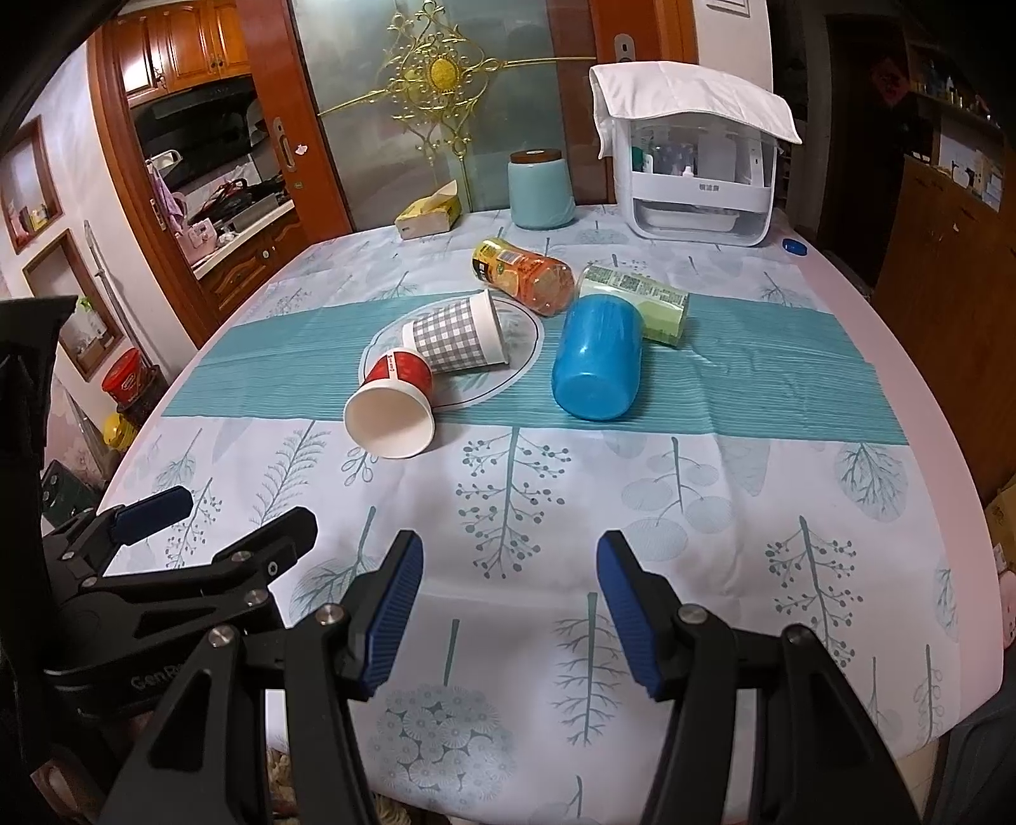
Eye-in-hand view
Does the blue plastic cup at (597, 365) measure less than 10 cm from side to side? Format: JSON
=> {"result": true}
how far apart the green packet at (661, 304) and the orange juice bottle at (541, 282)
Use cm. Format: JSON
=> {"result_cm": 12.7}
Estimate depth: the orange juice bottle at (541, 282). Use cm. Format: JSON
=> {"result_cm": 38.0}
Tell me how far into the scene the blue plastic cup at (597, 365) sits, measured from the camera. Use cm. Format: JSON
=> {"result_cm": 27.6}
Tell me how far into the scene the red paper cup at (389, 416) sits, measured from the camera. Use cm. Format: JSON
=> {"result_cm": 29.3}
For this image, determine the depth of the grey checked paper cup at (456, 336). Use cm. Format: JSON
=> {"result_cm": 32.8}
